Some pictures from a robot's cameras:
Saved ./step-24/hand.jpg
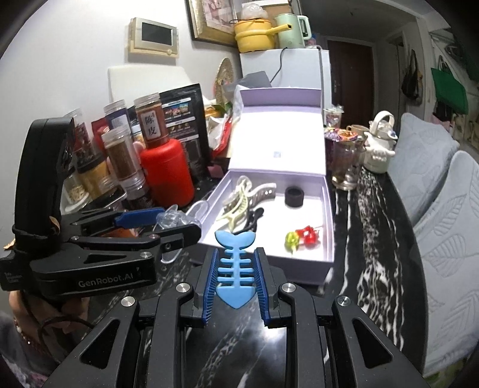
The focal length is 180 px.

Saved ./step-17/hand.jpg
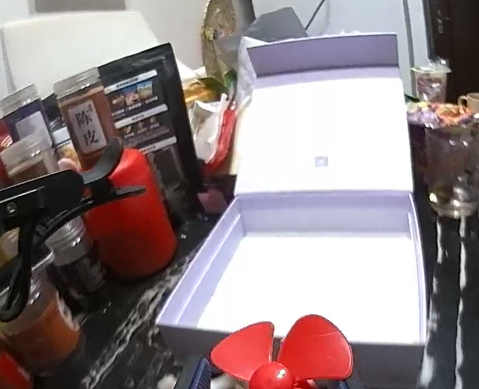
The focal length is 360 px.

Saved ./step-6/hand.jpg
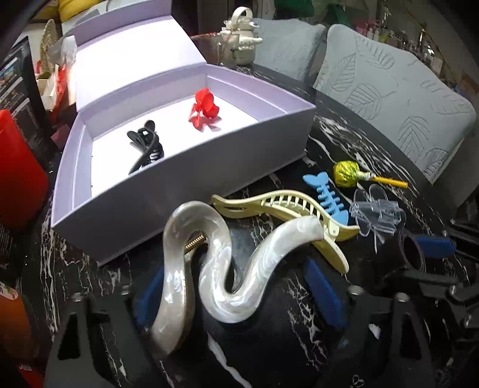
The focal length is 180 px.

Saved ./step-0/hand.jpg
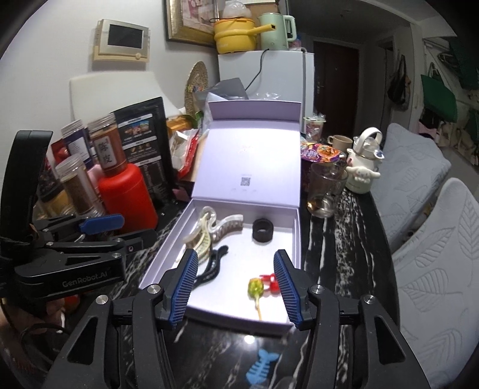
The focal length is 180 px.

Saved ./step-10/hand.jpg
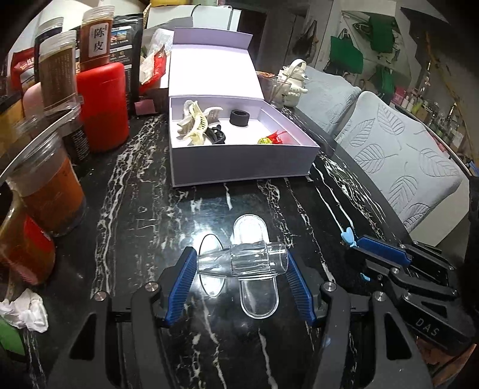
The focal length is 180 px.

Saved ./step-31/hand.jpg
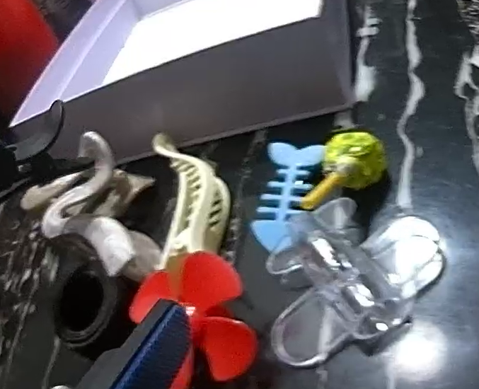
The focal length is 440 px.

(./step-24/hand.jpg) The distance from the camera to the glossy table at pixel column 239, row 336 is 7.5in.
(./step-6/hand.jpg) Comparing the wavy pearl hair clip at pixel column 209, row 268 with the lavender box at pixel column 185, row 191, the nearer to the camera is the wavy pearl hair clip.
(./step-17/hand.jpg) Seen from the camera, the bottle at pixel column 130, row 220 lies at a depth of 16.5in.
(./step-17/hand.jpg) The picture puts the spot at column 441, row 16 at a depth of 113.2in.
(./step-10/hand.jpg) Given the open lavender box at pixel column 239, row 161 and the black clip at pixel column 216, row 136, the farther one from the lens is the black clip.
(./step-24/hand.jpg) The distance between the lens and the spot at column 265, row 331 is 7.5in.
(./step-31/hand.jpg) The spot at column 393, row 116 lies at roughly 8.1in from the camera.
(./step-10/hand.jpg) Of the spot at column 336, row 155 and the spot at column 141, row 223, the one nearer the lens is the spot at column 141, row 223.
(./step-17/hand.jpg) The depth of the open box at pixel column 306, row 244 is 16.9in.
